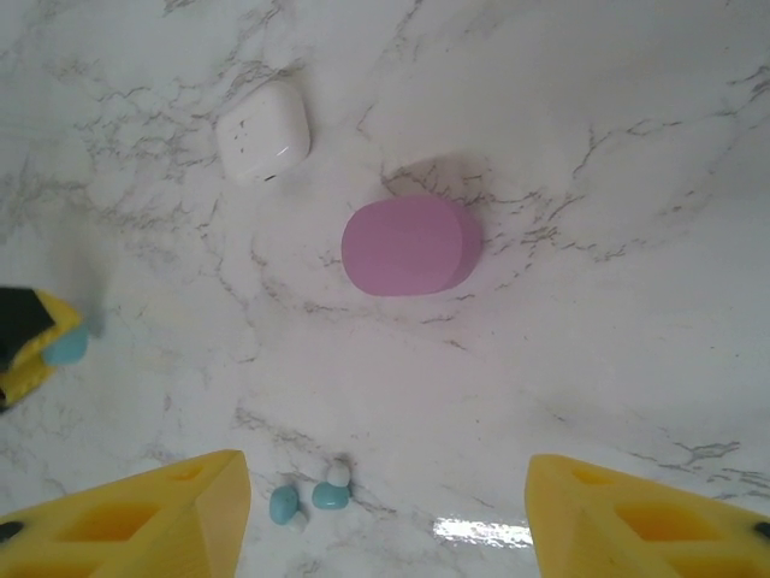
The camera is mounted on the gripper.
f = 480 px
From the hand's current position, the glossy white case at (262, 130) is to the left.
Getting the TCP in line with the earbuds takes 1 inch to the left and 5 inches down.
Measured along the approach axis, the fingertips are short of the matte pink case at (410, 247) by 4 inches.
In the pointing direction, the distance still to close between the jaws and the glossy white case at (262, 130) is 7 inches.
The remaining forward travel before the fingers are even with the earbuds is 4 inches.
